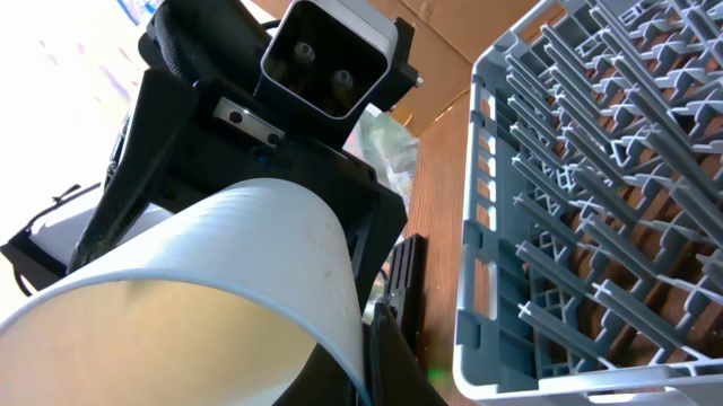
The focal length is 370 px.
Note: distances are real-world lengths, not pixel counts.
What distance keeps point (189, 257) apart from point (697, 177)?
13.18 inches

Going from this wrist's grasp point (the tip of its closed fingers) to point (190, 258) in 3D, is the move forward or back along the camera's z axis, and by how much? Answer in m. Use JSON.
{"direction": "back", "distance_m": 0.025}

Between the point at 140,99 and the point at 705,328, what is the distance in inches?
13.44

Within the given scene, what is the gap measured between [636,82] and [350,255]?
1.049 feet

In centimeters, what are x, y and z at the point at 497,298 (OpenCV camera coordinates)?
(12.3, 8.5, 32.1)

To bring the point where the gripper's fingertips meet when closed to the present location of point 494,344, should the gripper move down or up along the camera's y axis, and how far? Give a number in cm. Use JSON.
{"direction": "down", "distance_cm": 7.9}

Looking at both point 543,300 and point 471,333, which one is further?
point 543,300

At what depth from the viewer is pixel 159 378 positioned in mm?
110

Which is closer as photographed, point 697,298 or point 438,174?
point 697,298

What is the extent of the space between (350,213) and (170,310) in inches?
3.59

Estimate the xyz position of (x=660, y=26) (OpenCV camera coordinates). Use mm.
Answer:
(328, -190, 394)

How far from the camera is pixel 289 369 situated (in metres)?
0.123

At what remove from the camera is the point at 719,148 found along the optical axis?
0.910ft

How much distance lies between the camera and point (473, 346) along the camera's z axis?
0.920 ft

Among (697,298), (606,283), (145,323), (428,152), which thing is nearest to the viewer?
(145,323)

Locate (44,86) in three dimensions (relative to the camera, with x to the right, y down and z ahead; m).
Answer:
(-0.966, -0.355, 1.118)

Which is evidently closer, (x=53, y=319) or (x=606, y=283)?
(x=53, y=319)

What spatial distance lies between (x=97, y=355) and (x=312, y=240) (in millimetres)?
65

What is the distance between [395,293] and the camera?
53.0 cm

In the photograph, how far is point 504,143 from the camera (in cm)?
46.5

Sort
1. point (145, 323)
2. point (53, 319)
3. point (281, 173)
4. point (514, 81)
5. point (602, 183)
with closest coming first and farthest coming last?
point (53, 319) < point (145, 323) < point (281, 173) < point (602, 183) < point (514, 81)

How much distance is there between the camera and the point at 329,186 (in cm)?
17.7

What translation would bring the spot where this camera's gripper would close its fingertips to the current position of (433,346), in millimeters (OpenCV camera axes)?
(91, 142, 348)

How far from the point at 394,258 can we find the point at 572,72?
0.356m

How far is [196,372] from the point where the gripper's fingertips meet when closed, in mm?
61

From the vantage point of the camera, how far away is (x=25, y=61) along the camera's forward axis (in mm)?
1106

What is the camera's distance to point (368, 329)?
0.080 m
